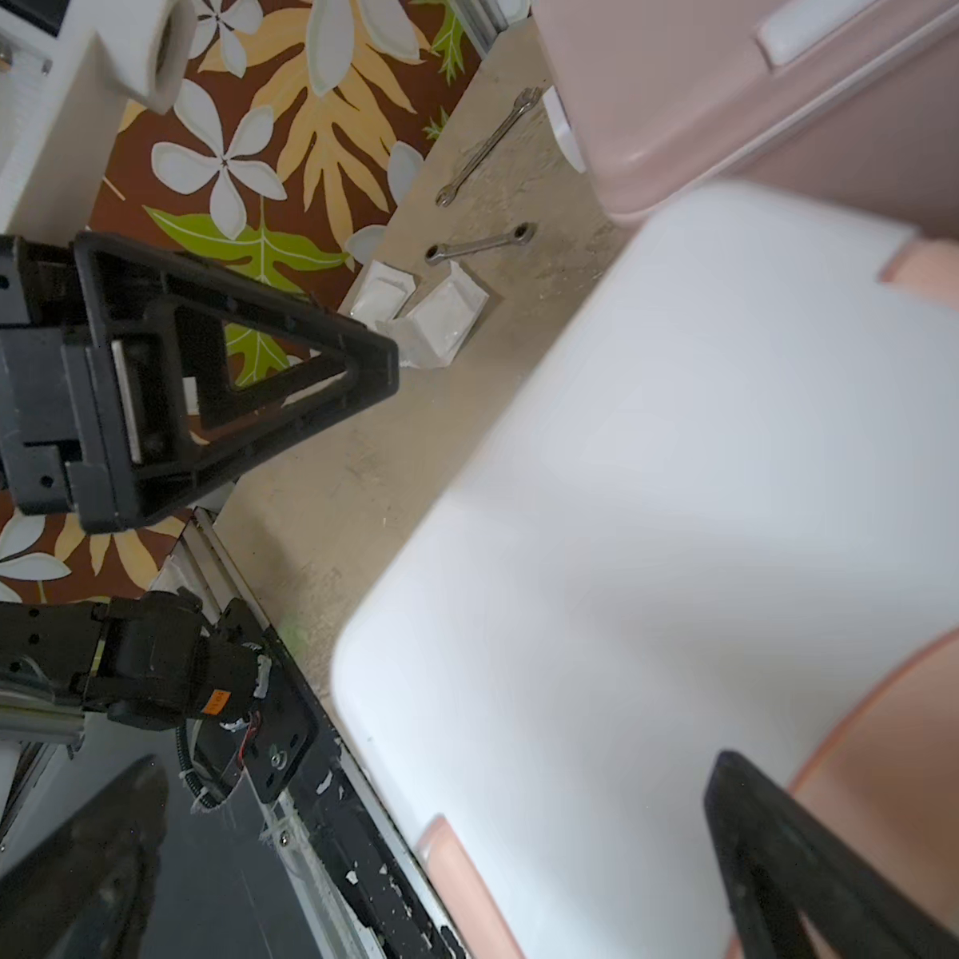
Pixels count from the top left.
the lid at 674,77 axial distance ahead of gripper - 21.3 cm
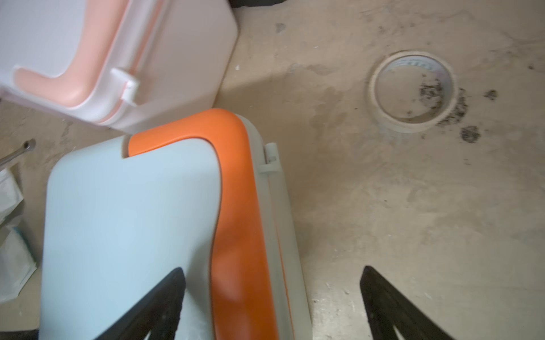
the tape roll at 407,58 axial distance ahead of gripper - 20.9 cm
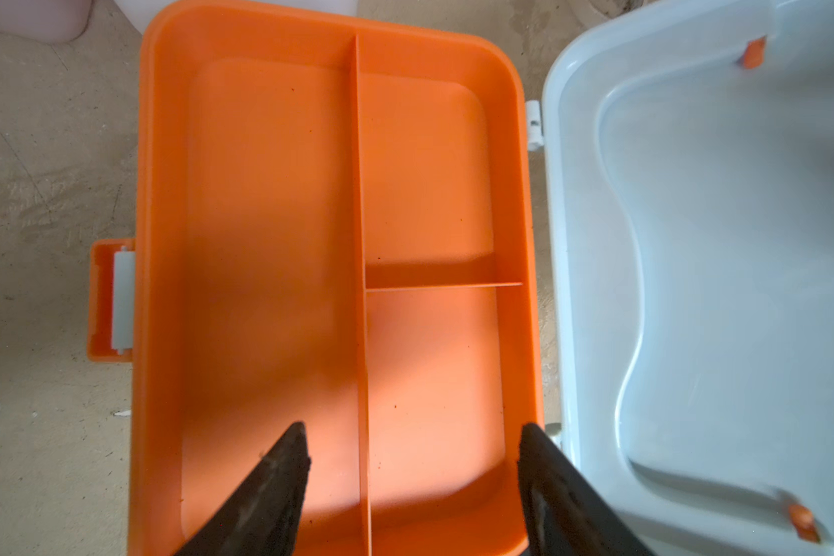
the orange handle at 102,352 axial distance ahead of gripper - 3.5 cm
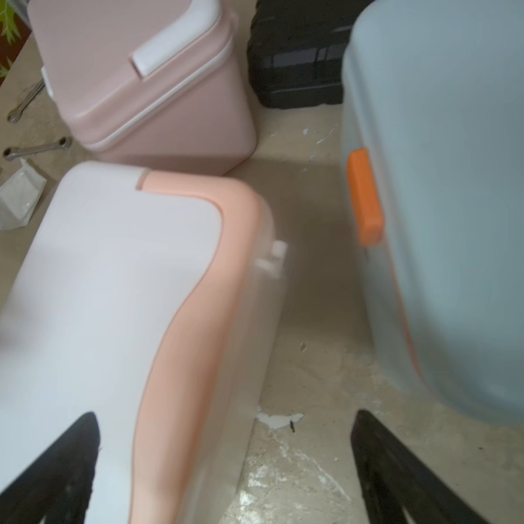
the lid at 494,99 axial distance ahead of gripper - 8.7 cm
